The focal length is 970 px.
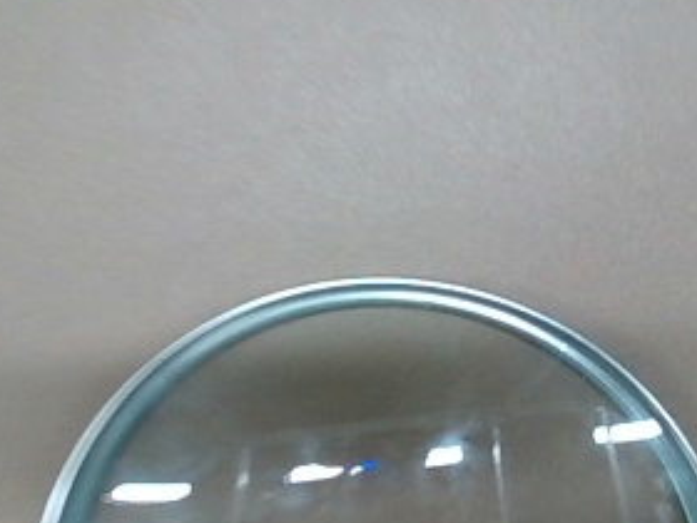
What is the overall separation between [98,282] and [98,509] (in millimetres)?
56

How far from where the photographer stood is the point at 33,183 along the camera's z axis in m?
0.239

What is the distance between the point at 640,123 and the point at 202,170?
0.107 meters

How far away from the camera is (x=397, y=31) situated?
0.234 metres

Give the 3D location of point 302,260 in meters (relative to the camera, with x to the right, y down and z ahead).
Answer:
(-0.011, 0.000, 0.237)

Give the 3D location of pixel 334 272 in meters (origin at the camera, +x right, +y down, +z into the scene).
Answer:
(-0.003, 0.003, 0.236)

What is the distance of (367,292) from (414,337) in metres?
0.016

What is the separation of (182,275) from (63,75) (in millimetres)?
57

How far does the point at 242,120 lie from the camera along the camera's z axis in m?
0.236

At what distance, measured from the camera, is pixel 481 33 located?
23.3 cm

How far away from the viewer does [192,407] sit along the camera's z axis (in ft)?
0.780

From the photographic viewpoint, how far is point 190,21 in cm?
23.6

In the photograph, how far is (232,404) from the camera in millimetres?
237

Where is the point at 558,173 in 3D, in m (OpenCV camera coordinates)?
(0.051, -0.021, 0.233)

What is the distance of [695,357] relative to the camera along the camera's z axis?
0.234 m

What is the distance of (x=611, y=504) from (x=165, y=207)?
13.1cm

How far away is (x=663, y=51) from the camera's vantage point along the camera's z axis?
0.760 feet

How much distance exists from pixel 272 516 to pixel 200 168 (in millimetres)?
88
